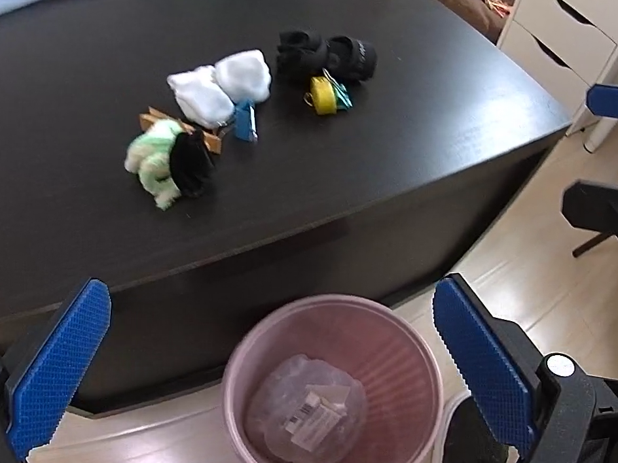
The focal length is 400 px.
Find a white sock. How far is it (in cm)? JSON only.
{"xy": [243, 74], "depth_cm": 26.8}
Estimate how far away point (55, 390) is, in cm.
7.2
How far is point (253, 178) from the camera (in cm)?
25.4
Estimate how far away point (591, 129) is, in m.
0.954
